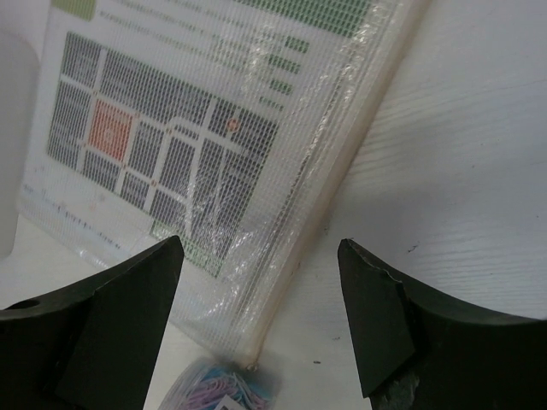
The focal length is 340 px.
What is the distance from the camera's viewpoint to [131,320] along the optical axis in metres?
0.099

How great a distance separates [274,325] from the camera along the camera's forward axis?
0.697 ft

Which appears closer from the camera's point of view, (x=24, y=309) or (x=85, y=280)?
(x=24, y=309)

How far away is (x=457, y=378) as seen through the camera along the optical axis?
59 mm

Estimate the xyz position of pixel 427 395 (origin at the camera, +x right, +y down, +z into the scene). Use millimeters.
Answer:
(33, 40, 71)

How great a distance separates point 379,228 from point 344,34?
0.102 m

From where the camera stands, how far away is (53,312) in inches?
2.69

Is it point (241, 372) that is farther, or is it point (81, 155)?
point (81, 155)

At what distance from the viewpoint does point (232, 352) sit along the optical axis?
0.746 ft

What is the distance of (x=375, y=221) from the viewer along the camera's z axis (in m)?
0.179

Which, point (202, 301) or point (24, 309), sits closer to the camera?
point (24, 309)

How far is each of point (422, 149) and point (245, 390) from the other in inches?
6.61

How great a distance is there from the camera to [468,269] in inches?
6.56

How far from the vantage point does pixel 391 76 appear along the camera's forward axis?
0.165 m

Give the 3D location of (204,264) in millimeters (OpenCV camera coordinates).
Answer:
(-46, 36, 224)

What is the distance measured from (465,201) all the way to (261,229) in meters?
0.110

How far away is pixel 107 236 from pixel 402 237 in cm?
20.9
